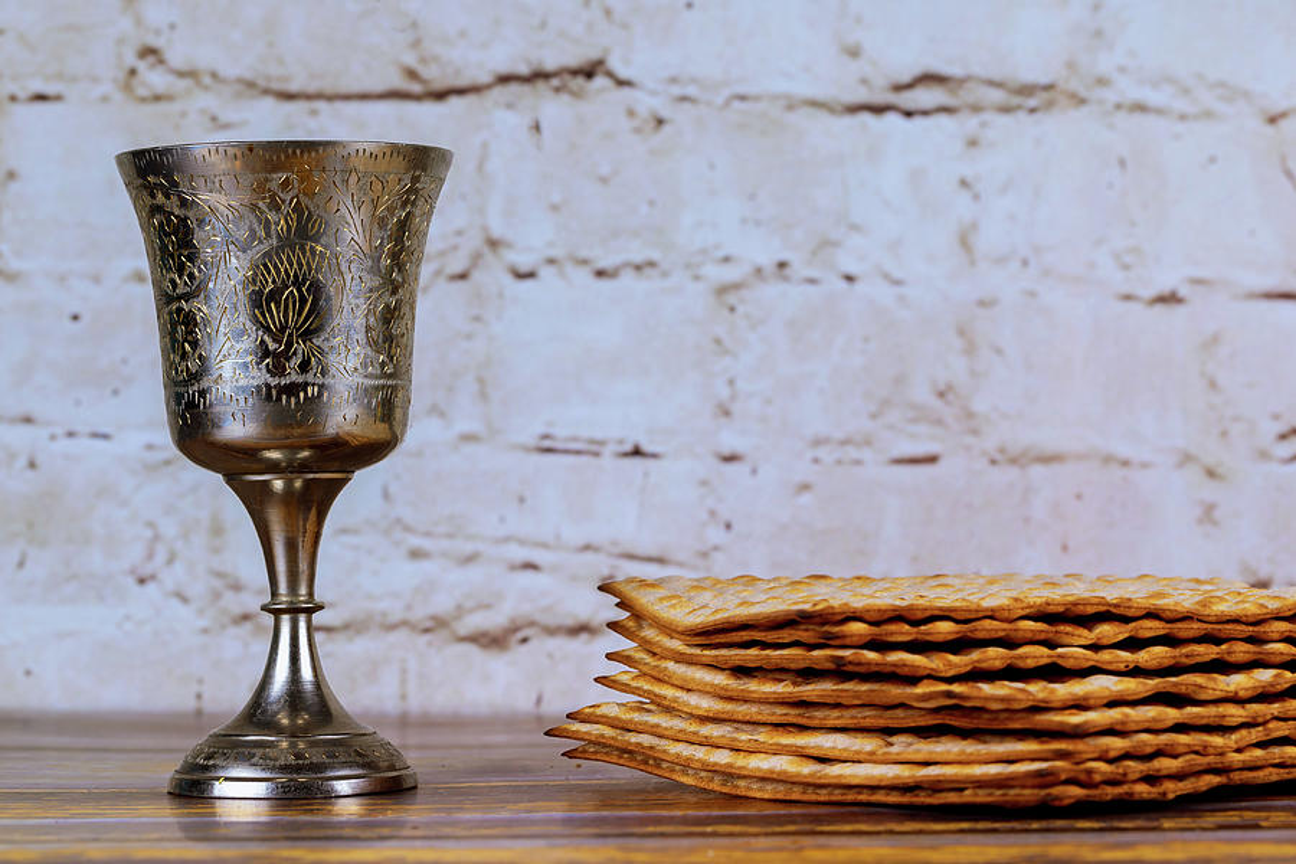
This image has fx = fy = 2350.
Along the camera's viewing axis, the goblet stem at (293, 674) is 51.6 cm out.
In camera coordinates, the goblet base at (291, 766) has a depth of 50.0 cm.
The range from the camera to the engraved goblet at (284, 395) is 50.2 cm.
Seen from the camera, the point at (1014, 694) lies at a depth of 45.2 cm.
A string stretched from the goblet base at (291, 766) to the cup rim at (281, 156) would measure 12.9 cm.
